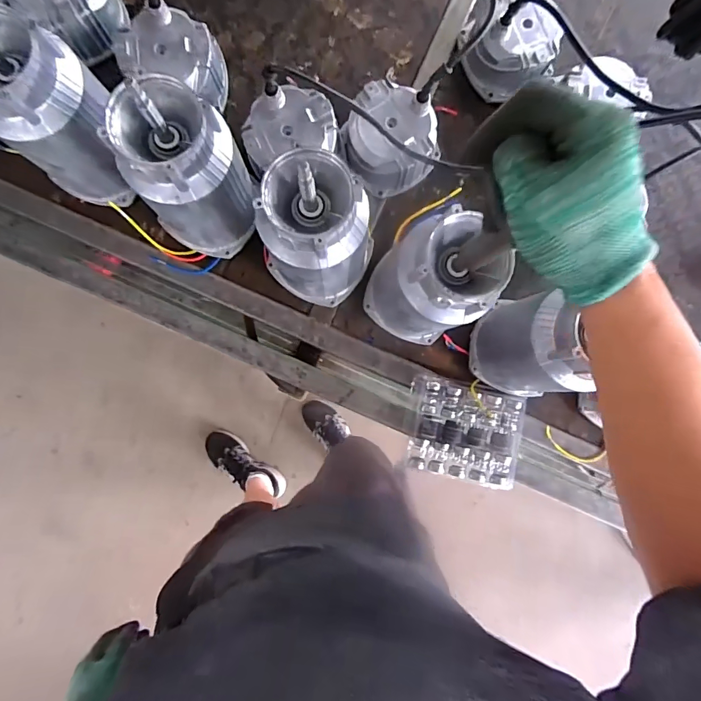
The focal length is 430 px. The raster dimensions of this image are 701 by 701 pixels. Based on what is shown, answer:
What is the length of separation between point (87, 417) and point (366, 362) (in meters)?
1.322

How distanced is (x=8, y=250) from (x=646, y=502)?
2.591 ft

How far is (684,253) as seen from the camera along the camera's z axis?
671 millimetres

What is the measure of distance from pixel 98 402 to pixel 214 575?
1.326 m

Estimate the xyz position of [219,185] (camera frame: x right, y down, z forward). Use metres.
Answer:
(-0.140, -0.176, 0.455)

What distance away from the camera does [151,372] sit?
57.22 inches

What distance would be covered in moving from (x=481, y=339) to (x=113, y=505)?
144.1 cm

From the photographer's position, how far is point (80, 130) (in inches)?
18.42

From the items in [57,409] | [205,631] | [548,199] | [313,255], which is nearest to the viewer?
[548,199]

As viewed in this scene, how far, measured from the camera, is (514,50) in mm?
582

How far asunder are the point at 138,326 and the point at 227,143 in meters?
1.149

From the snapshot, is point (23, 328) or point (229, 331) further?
point (23, 328)

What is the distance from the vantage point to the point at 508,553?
69.8 centimetres

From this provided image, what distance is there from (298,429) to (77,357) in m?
0.847

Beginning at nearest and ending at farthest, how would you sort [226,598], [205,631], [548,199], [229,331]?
[548,199], [205,631], [226,598], [229,331]

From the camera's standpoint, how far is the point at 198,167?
422mm

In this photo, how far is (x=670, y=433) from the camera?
26.6 cm

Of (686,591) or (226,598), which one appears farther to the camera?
(226,598)

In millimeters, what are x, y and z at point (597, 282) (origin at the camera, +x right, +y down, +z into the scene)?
(142, -39, 245)

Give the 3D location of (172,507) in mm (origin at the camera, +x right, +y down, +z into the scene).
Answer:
(-590, 519, 1411)

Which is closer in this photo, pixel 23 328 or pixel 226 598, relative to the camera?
pixel 226 598

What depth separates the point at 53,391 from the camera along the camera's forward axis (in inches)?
60.23

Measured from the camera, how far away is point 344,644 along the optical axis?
0.269 m
